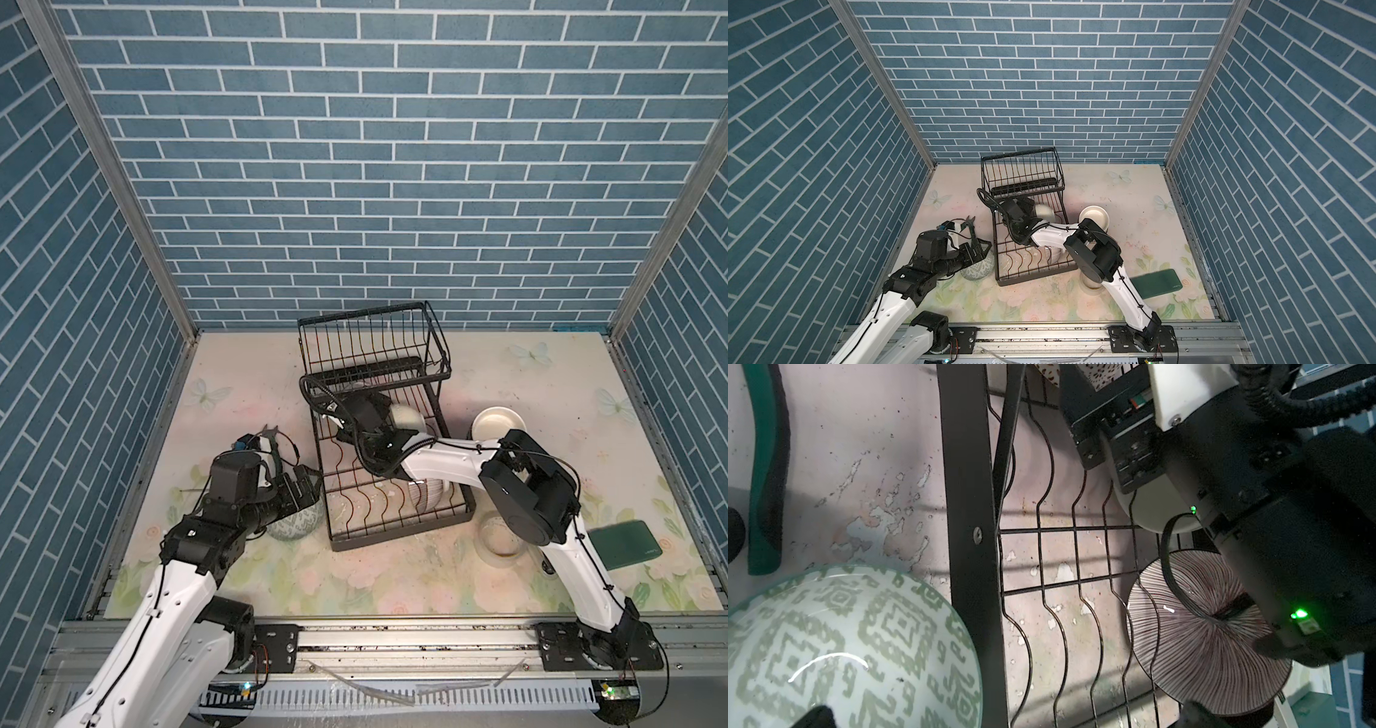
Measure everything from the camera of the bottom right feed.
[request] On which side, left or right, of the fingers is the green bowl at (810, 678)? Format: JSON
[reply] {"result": "left"}
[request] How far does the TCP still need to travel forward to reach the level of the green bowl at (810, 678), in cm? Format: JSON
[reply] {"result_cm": 5.9}
